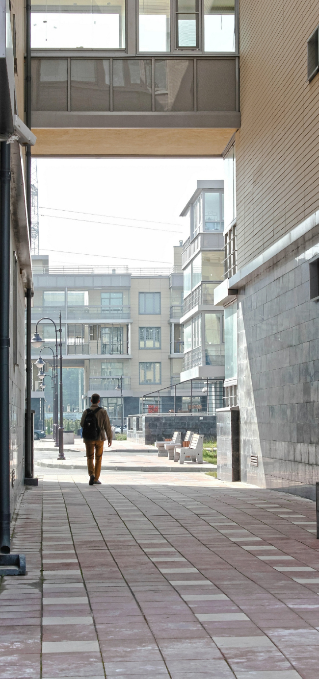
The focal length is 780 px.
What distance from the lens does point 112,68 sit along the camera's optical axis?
16219 millimetres

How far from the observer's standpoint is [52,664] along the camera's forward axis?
148 inches

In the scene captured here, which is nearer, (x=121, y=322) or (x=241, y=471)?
(x=241, y=471)

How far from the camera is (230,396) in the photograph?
56.9 ft

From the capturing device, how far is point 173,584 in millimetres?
5625

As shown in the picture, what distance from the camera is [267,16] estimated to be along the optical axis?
1390cm

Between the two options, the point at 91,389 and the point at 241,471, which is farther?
the point at 91,389

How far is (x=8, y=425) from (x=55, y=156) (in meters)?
12.9

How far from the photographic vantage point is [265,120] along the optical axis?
1392cm

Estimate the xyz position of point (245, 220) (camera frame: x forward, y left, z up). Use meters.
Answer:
(15.66, -1.74, 2.40)

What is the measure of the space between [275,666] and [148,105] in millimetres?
14014

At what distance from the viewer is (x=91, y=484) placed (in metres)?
14.1

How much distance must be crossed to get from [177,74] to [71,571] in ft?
41.2

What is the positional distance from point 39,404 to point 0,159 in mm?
63448

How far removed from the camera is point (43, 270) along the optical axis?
68562 mm

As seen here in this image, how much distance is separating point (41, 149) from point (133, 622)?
14.8 meters

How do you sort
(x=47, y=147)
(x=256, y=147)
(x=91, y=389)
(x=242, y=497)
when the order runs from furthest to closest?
(x=91, y=389)
(x=47, y=147)
(x=256, y=147)
(x=242, y=497)

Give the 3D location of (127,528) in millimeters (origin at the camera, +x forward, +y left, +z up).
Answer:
(8438, 350, -2064)

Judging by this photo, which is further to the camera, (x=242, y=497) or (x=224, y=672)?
(x=242, y=497)

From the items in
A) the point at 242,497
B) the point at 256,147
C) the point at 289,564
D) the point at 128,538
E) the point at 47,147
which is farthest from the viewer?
the point at 47,147

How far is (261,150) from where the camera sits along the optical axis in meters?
14.3

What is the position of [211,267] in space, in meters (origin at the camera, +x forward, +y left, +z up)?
(40.88, -2.76, 3.79)

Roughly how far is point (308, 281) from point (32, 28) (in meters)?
9.28
